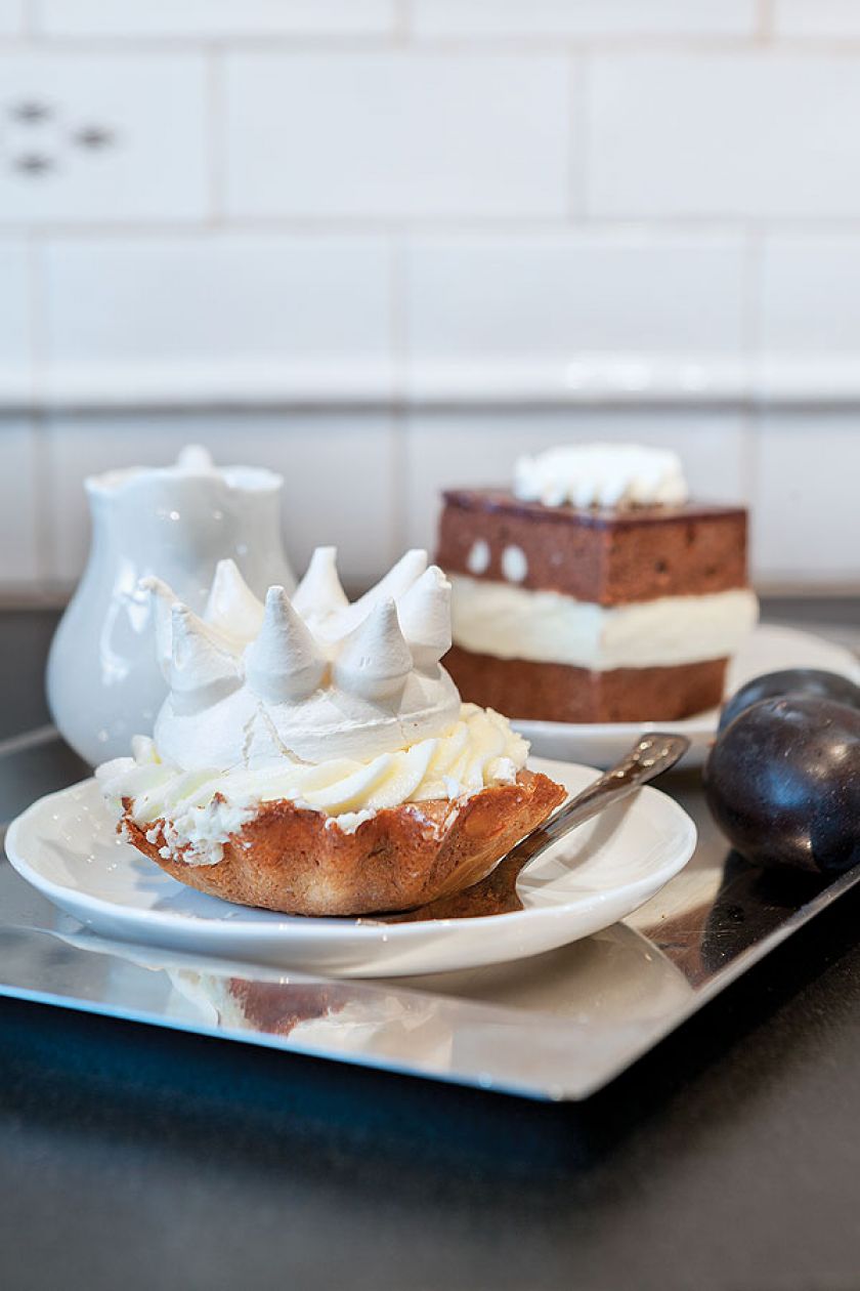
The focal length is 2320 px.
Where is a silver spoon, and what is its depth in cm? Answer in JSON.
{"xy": [552, 832], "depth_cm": 50.6}
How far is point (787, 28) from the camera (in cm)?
95.1
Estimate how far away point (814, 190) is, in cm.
96.2
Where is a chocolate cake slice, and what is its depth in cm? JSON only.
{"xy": [592, 606], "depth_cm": 66.1}
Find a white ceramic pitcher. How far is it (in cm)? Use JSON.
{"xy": [169, 551], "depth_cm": 58.7}
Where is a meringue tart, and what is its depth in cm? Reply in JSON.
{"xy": [321, 749], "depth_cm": 47.5}
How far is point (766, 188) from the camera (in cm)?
96.2
